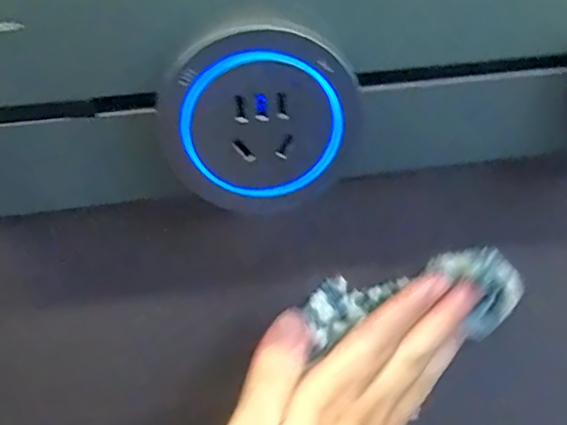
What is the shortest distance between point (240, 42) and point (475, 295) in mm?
176

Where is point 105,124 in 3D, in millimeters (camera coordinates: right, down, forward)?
(-63, -32, 200)

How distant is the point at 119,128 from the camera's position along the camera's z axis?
202 mm

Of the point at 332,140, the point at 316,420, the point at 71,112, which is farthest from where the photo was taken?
the point at 316,420

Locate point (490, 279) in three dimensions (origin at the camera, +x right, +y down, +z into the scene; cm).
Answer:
(10.0, 3.2, 26.2)

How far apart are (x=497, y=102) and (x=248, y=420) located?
0.16 metres

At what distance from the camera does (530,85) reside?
0.21m

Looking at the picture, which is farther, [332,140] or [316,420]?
[316,420]

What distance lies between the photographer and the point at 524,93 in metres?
0.21

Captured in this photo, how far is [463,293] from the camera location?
26.4 centimetres

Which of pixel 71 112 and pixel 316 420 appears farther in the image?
pixel 316 420

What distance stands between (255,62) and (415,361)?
0.17 m

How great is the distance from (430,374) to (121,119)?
0.608 feet

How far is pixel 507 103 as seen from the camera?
215 millimetres

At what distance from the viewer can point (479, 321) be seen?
272mm

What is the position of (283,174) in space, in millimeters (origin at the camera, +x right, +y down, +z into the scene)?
(1, -13, 181)

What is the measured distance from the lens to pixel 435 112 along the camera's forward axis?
0.705 feet

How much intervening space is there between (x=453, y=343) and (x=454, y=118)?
0.12m

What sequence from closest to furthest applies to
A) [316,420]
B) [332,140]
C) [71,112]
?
[332,140], [71,112], [316,420]

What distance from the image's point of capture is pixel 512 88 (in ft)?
0.69

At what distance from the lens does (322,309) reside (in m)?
0.27

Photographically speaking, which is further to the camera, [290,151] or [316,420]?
[316,420]

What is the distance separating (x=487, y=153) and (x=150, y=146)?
5.59 inches
